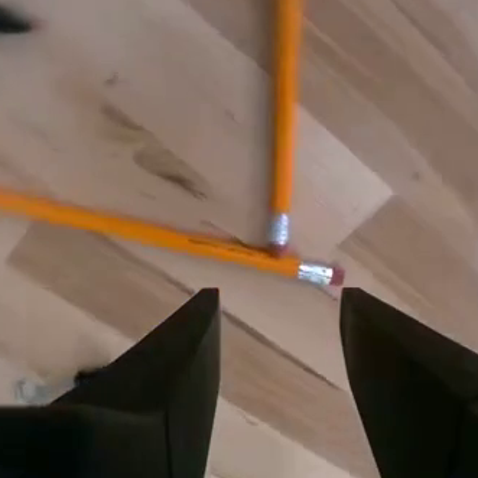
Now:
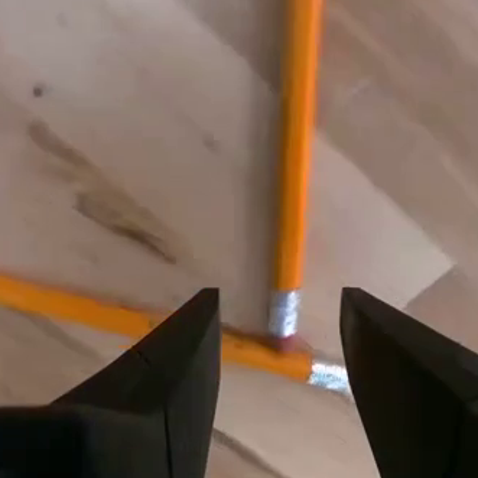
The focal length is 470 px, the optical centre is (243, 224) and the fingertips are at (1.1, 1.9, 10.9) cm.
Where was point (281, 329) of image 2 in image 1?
[277, 239]
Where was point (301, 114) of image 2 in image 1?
[287, 93]
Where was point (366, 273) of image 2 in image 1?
[335, 200]
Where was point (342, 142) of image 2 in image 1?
[315, 111]
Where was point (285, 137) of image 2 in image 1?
[277, 108]
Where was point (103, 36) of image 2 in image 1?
[152, 42]
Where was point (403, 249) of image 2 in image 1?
[359, 183]
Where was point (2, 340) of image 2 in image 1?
[83, 256]
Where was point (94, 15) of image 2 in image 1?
[146, 26]
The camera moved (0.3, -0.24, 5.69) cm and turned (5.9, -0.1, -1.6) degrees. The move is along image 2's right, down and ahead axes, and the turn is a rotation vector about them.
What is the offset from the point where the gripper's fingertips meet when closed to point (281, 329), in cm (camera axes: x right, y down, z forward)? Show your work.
In image 1: (277, 239)
Lens distortion: small
Without the rotation = (277, 239) rotated by (-5.9, 0.1, 1.6) degrees = (277, 289)
Shift in y = 289 - 329 = -40 px
Pixels from centre = 289 - 224 = 65 px
Depth = (focal length × move down - pixels from centre × move ahead) / shift = (470 × (-0.24) - 65 × 5.69) / (-40) = (-112.8 - 369.85) / (-40) = -482.65 / (-40) = 12.1 cm
Right of the camera = (x - centre x) × depth / focal length = (281 - 243) × 12.1 / 470 = 1.0 cm
Down from the camera = (y - centre y) × depth / focal length = (329 - 224) × 12.1 / 470 = 2.7 cm
Offset = (right, down, depth) - fingertips = (1.0, 2.7, 12.1) - (1.1, 1.9, 10.9) = (-0.1, 0.8, 1.2) cm
Is that point where the fingertips would close? maybe
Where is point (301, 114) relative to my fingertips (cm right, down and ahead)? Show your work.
In image 1: (287, 93)
Lens distortion: small
Without the rotation = (287, 93) rotated by (-5.9, 0.1, 1.6) degrees = (290, 145)
Shift in y = 145 - 114 = 31 px
Pixels from centre = 145 - 224 = -79 px
Depth = (focal length × move down - pixels from centre × move ahead) / shift = (470 × (-0.24) - (-79) × 5.69) / 31 = (-112.8 - (-449.51)) / 31 = 336.71 / 31 = 10.9 cm
Right of the camera = (x - centre x) × depth / focal length = (301 - 243) × 10.9 / 470 = 1.3 cm
Down from the camera = (y - centre y) × depth / focal length = (114 - 224) × 10.9 / 470 = -2.6 cm
Offset = (right, down, depth) - fingertips = (1.3, -2.6, 10.9) - (1.1, 1.9, 10.9) = (0.2, -4.5, 0.0) cm
Is that point where the fingertips would close? no
